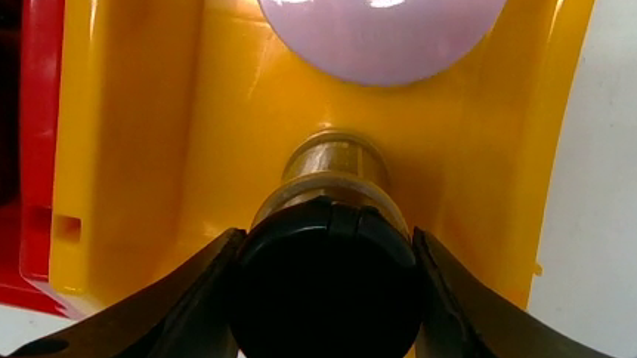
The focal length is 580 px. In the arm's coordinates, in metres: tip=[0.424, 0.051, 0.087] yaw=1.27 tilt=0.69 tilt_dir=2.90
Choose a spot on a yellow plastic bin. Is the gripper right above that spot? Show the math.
Yellow plastic bin: at (188, 107)
Spot straight below the gripper: (330, 243)
Offset right in the picture ~ -0.058 m
Offset up in the picture ~ 0.030 m
Picture right, in the arm's axes = (cos(yaw), sin(yaw)) = (cos(1.27), sin(1.27)) = (0.296, 0.955)
Picture up, in the arm's axes = (-sin(yaw), cos(yaw)) = (-0.955, 0.296)
Move = offset right * picture right + offset up * picture up = -0.058 * (0.296, 0.955) + 0.030 * (-0.955, 0.296) = (-0.046, -0.047) m
Target = tip + move = (0.424, 0.051) + (-0.046, -0.047) = (0.378, 0.004) m
Distance to move = sqrt((-0.046)**2 + (-0.047)**2) = 0.066 m
Lined up (within 0.02 m)? 0.066 >= 0.02, so no
